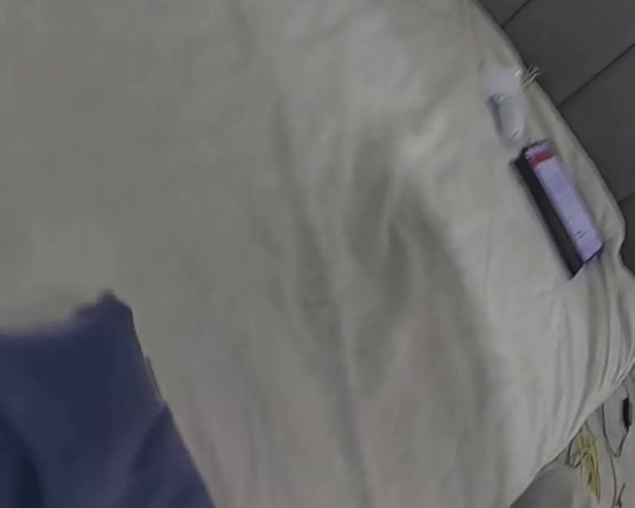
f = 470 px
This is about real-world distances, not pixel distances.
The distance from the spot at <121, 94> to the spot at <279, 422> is 0.284 metres.
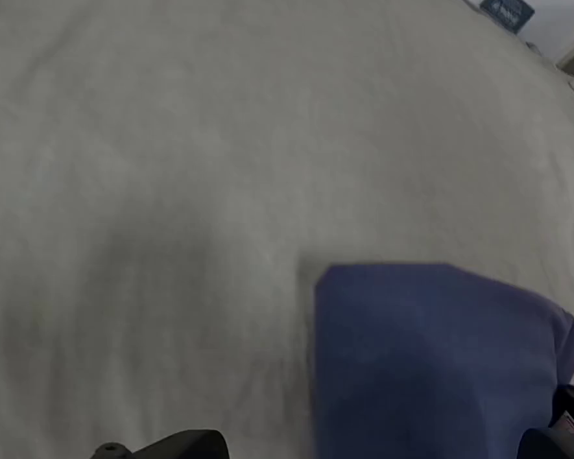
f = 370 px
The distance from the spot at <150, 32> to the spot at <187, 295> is 0.150 metres.
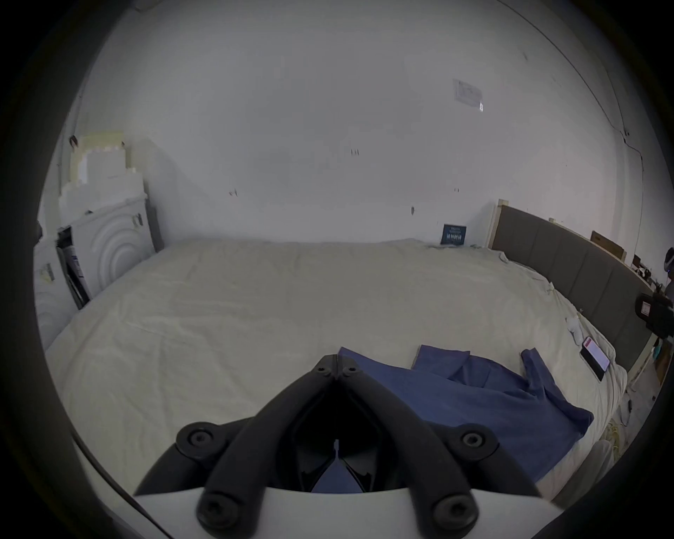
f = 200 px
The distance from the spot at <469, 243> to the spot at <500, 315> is 0.818 metres.
